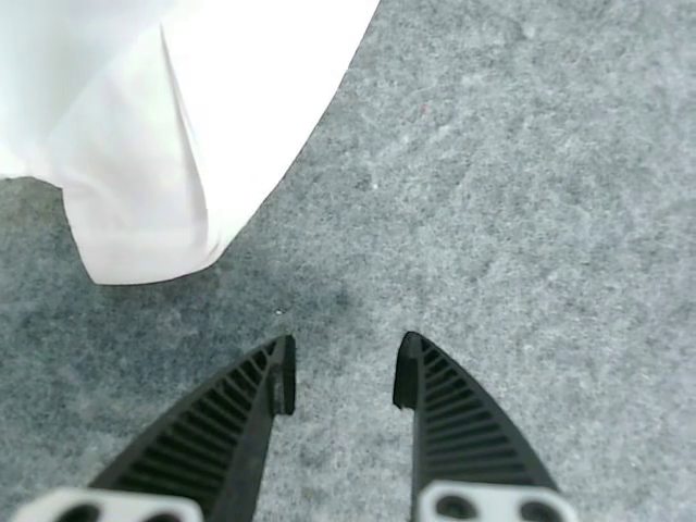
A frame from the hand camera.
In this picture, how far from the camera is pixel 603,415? approximately 14.5 centimeters
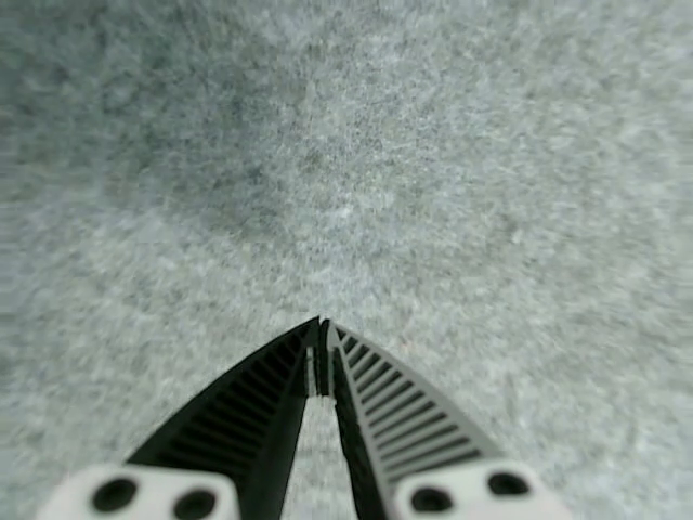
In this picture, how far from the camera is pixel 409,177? approximately 15.1 centimeters
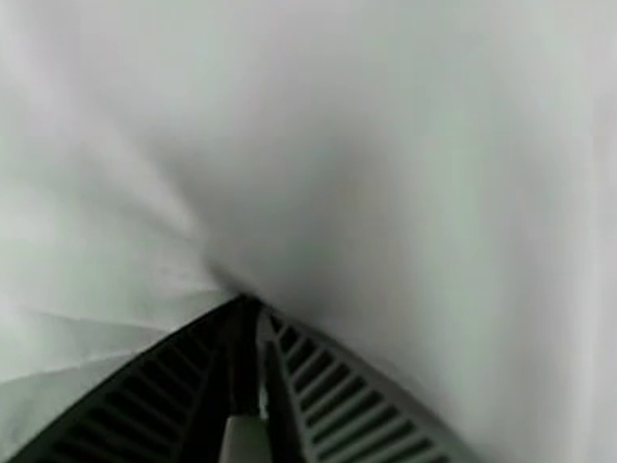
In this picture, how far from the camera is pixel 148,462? approximately 9.3 centimeters
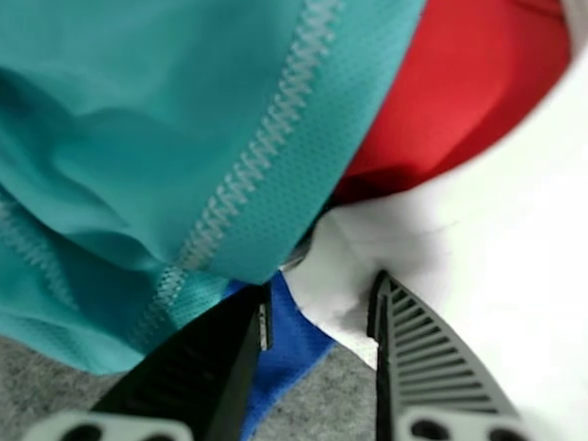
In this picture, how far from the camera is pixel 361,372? approximately 13.3 centimeters
